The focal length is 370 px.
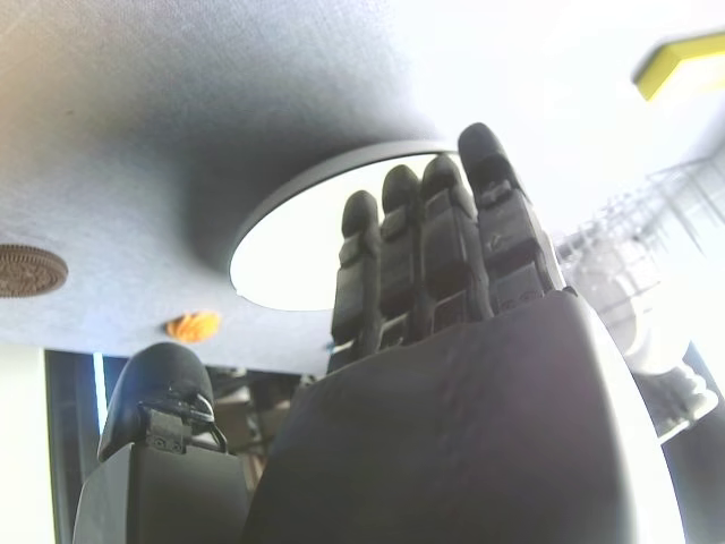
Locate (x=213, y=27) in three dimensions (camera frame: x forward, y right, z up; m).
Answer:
(0.125, -0.059, 0.089)

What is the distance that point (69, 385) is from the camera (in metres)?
0.501

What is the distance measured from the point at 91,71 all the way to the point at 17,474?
531 millimetres

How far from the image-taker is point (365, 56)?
0.513ft

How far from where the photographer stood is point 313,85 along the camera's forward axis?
0.160 meters

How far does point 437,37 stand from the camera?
162 mm

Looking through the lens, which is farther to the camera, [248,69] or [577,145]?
[577,145]

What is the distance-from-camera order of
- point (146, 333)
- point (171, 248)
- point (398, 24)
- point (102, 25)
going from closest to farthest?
point (102, 25) < point (398, 24) < point (171, 248) < point (146, 333)

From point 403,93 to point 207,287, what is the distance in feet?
0.664

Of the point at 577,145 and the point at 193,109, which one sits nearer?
the point at 193,109

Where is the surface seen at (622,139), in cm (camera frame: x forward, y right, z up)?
(31.2, 19.8, 12.6)

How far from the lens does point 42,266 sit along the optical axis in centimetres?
19.0

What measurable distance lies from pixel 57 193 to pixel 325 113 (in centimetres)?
12.4

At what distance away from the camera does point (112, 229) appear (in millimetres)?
194

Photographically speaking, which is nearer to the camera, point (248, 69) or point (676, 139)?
point (248, 69)

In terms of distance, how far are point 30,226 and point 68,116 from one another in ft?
0.238

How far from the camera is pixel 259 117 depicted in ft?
0.541

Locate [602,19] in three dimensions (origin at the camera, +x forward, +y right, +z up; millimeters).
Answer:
(187, 109, 137)

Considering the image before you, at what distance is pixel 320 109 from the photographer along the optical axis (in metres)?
0.173

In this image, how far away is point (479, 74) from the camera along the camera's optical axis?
0.622 feet

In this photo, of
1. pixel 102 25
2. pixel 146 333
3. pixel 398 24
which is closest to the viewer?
pixel 102 25

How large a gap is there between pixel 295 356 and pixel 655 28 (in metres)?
0.543

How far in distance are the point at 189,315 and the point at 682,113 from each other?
454 millimetres
